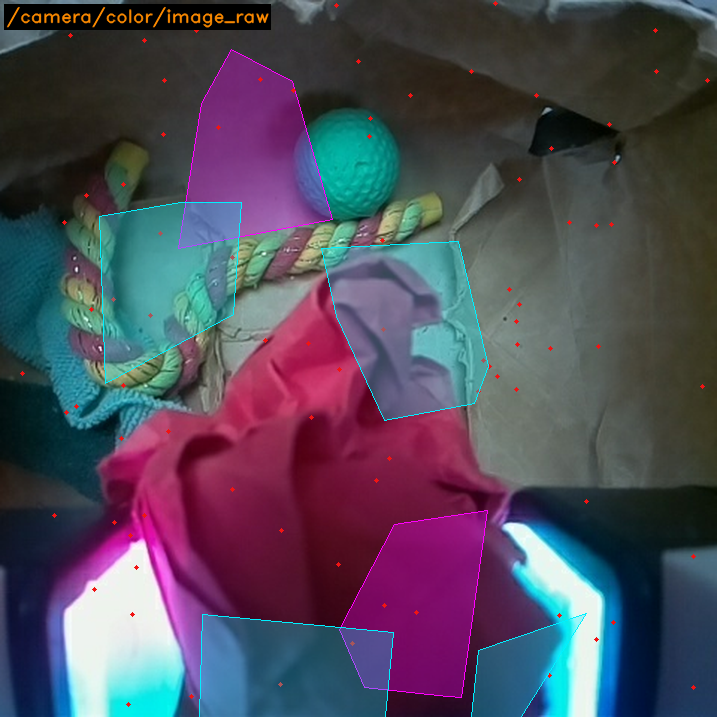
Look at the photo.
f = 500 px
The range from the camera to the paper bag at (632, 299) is 194 mm.
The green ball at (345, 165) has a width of 42 mm.
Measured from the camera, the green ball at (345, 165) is 187 mm away.
